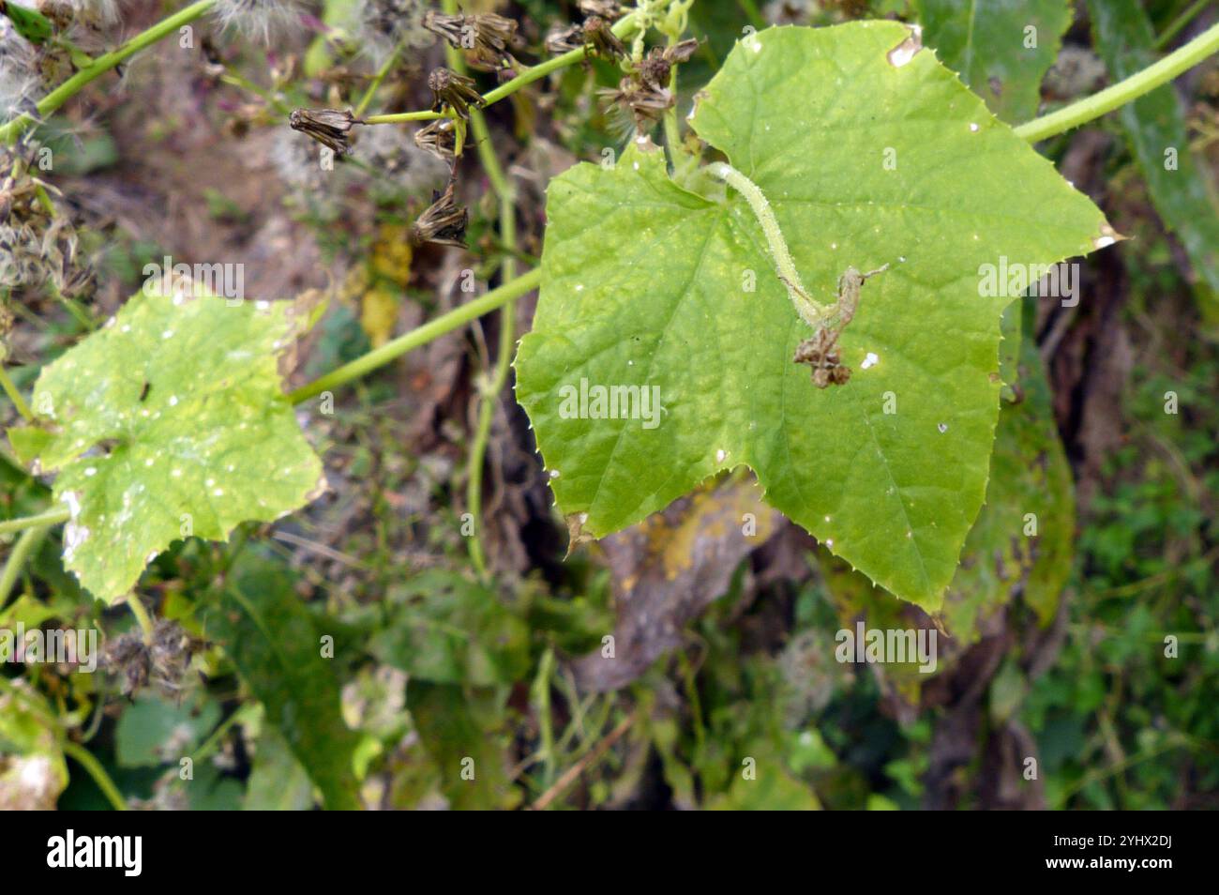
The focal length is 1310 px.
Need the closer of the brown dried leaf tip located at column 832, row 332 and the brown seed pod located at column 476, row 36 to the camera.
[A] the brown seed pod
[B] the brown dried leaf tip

[B]

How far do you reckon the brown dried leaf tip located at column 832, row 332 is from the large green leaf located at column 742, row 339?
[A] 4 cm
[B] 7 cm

[A]

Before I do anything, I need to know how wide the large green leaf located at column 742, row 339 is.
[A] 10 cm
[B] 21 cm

[A]

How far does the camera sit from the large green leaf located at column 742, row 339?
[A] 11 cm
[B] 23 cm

[B]

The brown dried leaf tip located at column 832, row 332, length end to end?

2 cm

